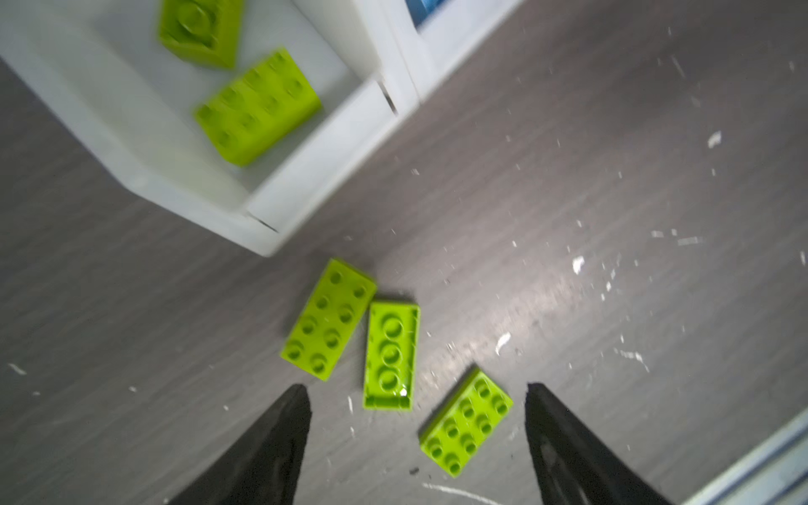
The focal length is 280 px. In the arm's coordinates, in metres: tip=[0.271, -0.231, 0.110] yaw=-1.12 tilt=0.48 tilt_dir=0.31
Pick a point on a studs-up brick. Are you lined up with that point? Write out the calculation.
Studs-up brick: at (267, 102)
Where the gripper would land: (401, 327)
Offset right in the picture ≈ -0.077 m
Offset up in the picture ≈ 0.126 m
Picture right, in the arm's axes = (cos(yaw), sin(yaw)) = (cos(-1.12), sin(-1.12)) = (0.436, -0.900)
Picture up, in the arm's axes = (-sin(yaw), cos(yaw)) = (0.900, 0.436)
Move = offset right * picture right + offset up * picture up = -0.077 * (0.436, -0.900) + 0.126 * (0.900, 0.436) = (0.080, 0.124) m
Goal = tip + move = (0.271, -0.231) + (0.080, 0.124) = (0.351, -0.107) m
Length of the move = sqrt(0.080^2 + 0.124^2) = 0.148 m
Lined up (within 0.02 m)? 0.148 >= 0.02, so no
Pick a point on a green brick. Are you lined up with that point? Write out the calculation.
Green brick: at (338, 302)
Where the gripper would land: (401, 327)
Offset right in the picture ≈ -0.039 m
Offset up in the picture ≈ 0.018 m
Picture right, in the arm's axes = (cos(yaw), sin(yaw)) = (cos(-1.12), sin(-1.12)) = (0.436, -0.900)
Picture up, in the arm's axes = (-sin(yaw), cos(yaw)) = (0.900, 0.436)
Move = offset right * picture right + offset up * picture up = -0.039 * (0.436, -0.900) + 0.018 * (0.900, 0.436) = (-0.001, 0.043) m
Goal = tip + move = (0.271, -0.231) + (-0.001, 0.043) = (0.270, -0.188) m
Length of the move = sqrt((-0.001)^2 + 0.043^2) = 0.043 m
Lined up (within 0.02 m)? 0.043 >= 0.02, so no
